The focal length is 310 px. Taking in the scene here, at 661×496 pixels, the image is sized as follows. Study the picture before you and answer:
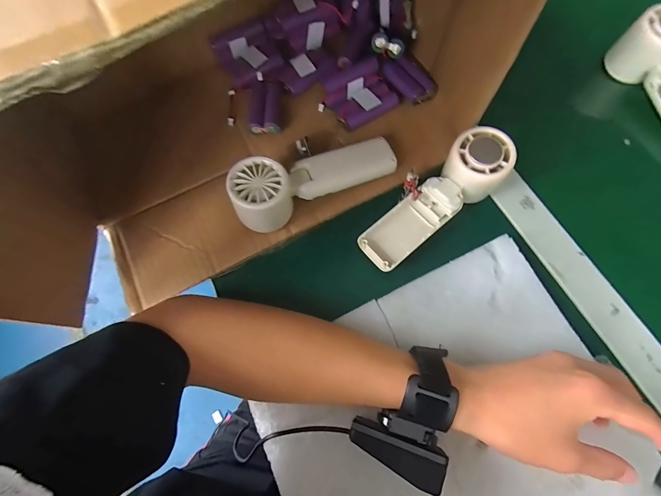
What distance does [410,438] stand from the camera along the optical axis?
22.6cm

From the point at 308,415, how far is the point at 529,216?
29.1cm

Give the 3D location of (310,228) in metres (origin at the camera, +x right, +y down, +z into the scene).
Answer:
(-0.021, -0.021, 0.326)

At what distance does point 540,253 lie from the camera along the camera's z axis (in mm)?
311

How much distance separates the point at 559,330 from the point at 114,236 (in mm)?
441

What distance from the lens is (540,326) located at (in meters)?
0.276

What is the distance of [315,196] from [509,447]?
0.798 feet

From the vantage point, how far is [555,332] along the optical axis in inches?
10.77

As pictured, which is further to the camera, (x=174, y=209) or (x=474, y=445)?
(x=174, y=209)

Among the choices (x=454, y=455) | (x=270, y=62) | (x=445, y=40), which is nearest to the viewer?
(x=454, y=455)

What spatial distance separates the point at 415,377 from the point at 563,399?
92 mm

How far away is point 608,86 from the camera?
0.396 metres

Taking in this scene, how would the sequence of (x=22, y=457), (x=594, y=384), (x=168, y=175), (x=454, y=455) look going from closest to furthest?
1. (x=22, y=457)
2. (x=594, y=384)
3. (x=454, y=455)
4. (x=168, y=175)

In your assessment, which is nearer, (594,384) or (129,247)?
(594,384)

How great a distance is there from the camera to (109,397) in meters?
0.177

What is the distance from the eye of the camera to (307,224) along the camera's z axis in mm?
324

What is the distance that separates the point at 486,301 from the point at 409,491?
0.556 feet

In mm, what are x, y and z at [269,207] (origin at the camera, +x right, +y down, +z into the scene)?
(-53, -36, 275)

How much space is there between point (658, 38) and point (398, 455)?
19.38 inches

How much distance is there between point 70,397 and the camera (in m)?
0.160

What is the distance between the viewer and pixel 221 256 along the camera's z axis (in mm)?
315

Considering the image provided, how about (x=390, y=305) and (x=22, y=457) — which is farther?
(x=390, y=305)

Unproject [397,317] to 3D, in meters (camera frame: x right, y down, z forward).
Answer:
(0.062, 0.063, 0.285)
